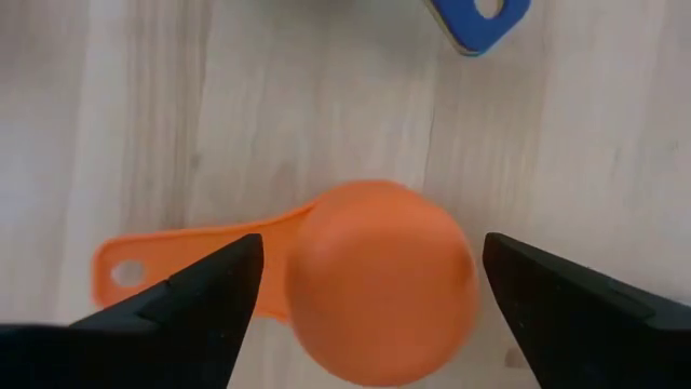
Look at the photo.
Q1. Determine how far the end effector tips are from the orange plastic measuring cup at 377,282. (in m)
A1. The orange plastic measuring cup at 377,282 is 0.009 m away.

